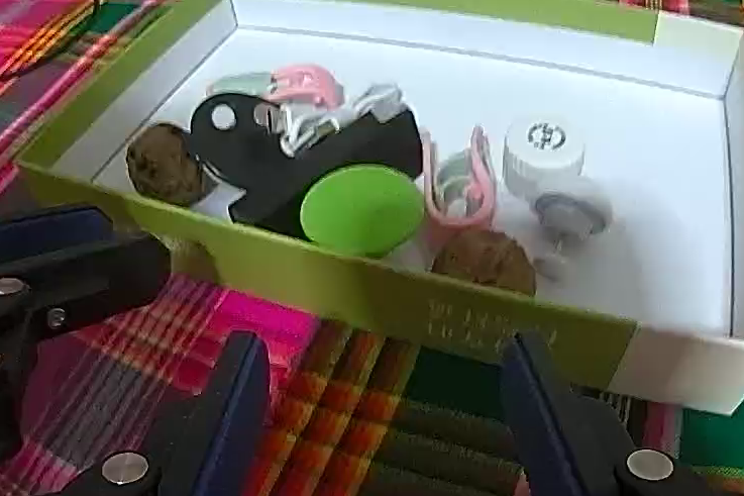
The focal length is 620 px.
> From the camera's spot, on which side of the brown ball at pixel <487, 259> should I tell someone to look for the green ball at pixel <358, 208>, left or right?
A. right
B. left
B
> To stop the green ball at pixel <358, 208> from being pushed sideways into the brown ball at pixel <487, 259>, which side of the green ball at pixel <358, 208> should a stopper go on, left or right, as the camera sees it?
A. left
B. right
B
